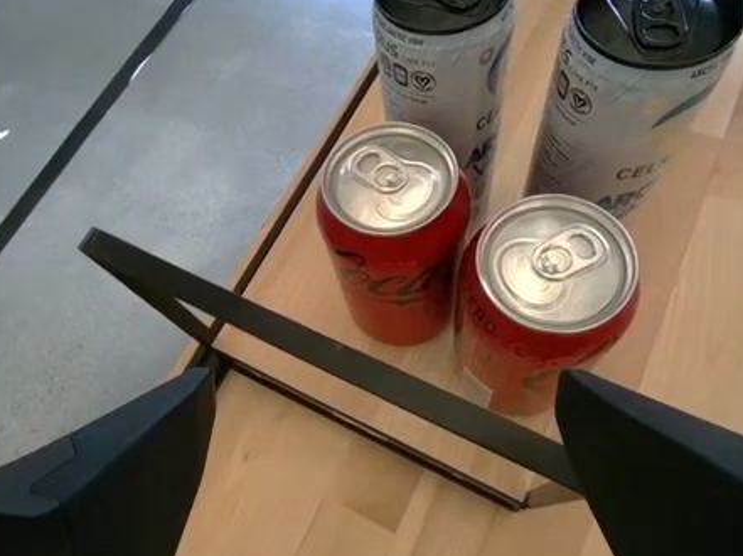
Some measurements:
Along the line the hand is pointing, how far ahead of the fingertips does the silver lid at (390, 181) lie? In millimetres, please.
125

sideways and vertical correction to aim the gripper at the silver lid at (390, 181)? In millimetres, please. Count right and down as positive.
(+12, -24)

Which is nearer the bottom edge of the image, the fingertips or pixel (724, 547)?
pixel (724, 547)

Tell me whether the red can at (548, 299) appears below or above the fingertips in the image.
above

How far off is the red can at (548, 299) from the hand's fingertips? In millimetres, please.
103

